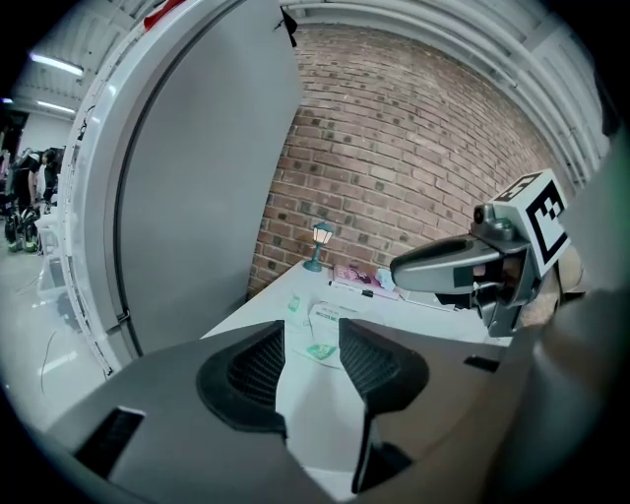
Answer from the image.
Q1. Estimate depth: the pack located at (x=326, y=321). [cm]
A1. about 20.1 centimeters

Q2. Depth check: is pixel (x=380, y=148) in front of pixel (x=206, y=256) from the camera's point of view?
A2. no

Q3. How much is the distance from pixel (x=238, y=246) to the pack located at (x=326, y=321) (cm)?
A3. about 40.7 centimeters

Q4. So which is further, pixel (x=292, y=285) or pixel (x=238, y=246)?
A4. pixel (x=238, y=246)

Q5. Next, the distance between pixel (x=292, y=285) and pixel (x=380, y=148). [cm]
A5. about 66.3 centimeters

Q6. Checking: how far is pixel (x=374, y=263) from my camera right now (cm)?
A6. about 61.8 centimeters

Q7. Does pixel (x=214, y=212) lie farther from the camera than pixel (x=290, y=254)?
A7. no

